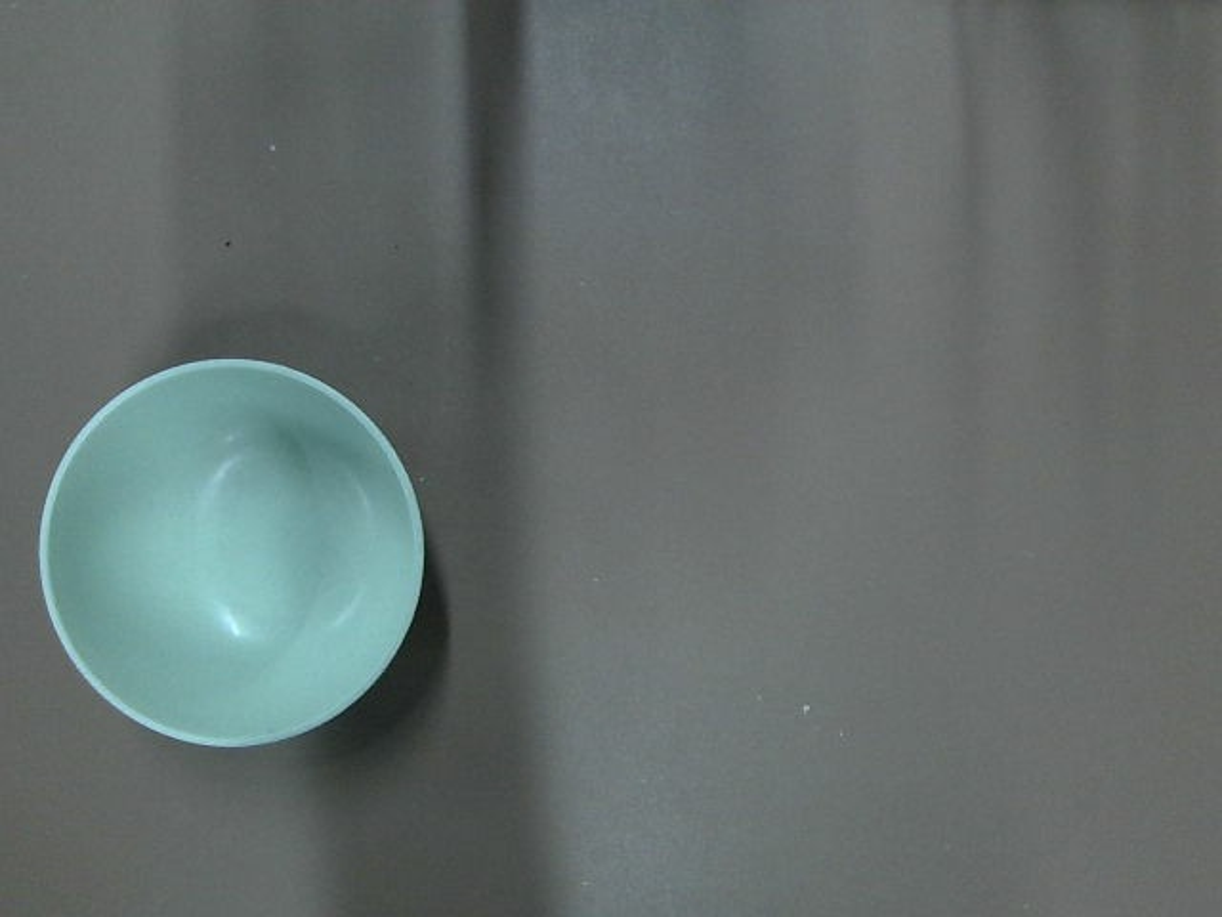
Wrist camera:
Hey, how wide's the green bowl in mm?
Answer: 136 mm.
